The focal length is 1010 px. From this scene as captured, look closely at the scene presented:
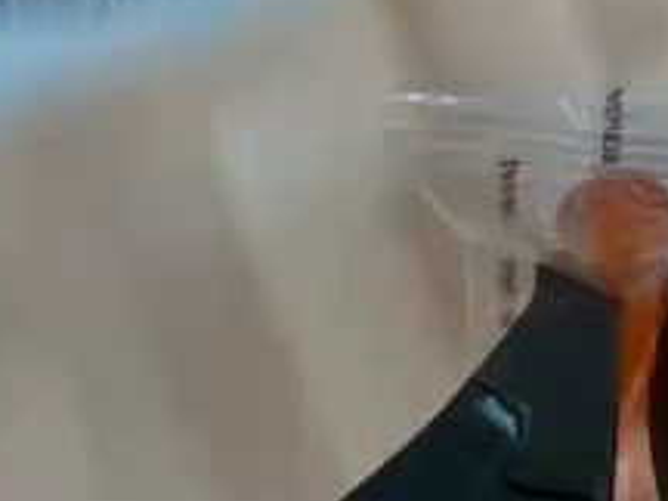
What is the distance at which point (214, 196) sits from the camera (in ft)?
0.717

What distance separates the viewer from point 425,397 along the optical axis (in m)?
0.219

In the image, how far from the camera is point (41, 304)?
219 millimetres

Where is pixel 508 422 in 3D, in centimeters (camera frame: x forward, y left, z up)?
(6.9, -1.2, -1.2)

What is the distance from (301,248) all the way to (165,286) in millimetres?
28

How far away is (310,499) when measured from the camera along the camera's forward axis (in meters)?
0.219

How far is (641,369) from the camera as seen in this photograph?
97 mm

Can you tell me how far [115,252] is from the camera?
21.9 centimetres

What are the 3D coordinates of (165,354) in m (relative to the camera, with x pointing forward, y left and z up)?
(0.219, 0.032, -0.020)

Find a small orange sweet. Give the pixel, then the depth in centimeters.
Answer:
(623, 218), 10.3 centimeters

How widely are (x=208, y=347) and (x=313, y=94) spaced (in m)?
0.056

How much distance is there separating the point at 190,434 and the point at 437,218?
66 mm

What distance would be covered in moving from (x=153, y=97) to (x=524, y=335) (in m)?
0.149

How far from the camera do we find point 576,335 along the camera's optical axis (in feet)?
0.271

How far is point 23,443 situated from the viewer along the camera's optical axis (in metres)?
0.219
